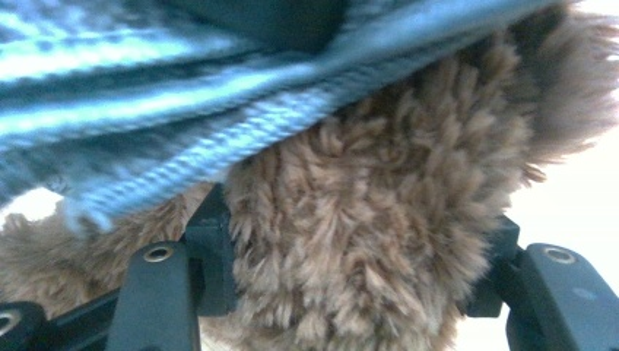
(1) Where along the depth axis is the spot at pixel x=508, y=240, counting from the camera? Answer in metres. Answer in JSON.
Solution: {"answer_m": 0.074}
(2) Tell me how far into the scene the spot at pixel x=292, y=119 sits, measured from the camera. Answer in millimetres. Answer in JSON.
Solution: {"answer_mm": 81}
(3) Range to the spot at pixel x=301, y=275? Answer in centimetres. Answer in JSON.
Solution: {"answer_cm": 7.3}
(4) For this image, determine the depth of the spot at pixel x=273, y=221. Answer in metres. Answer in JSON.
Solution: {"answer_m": 0.074}
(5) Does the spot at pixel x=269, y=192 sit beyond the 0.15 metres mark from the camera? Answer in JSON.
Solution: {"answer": false}
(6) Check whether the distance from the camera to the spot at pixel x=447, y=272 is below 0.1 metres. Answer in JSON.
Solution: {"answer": true}
